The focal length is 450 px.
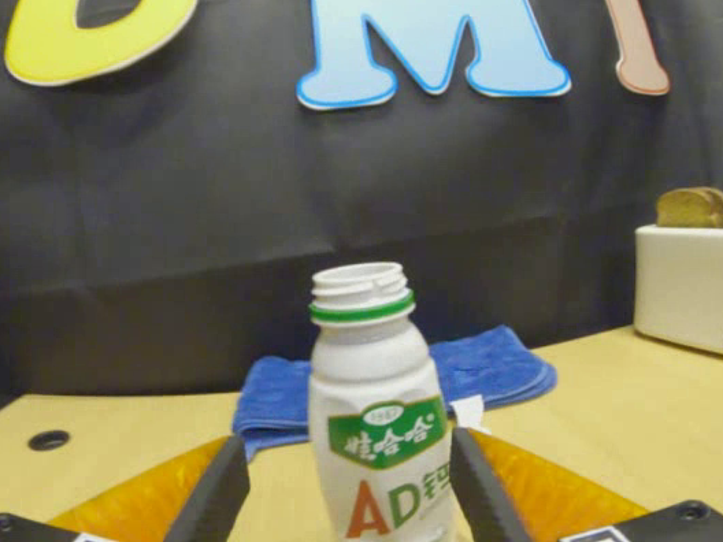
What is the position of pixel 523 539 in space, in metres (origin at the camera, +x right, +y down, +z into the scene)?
(0.037, 0.069, 0.076)

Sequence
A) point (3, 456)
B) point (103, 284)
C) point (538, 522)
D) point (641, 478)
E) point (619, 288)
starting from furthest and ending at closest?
1. point (619, 288)
2. point (103, 284)
3. point (3, 456)
4. point (641, 478)
5. point (538, 522)

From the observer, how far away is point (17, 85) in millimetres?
425

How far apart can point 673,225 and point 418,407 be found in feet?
1.688

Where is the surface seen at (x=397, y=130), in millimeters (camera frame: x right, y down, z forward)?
(46, -196, 512)

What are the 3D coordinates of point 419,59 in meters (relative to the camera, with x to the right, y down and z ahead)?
(0.078, -0.306, 0.497)

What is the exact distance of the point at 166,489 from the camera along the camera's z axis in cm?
10.1

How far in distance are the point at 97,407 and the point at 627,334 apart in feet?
2.482

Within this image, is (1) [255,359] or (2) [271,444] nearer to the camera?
(2) [271,444]

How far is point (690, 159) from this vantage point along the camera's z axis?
58.0 centimetres

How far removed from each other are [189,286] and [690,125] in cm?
86.1

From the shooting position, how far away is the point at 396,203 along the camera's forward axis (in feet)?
1.724

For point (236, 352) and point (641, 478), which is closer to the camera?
point (641, 478)

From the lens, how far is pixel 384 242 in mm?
530

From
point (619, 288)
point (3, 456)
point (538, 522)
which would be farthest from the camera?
point (619, 288)

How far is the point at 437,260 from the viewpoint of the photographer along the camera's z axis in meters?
0.546

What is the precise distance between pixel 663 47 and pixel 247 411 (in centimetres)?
92.3

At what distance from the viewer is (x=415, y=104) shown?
510 millimetres

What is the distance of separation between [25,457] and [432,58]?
741 millimetres

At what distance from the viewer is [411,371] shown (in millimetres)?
156

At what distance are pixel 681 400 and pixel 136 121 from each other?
719mm

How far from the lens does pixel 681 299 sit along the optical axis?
0.449 meters

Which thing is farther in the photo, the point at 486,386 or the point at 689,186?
the point at 689,186
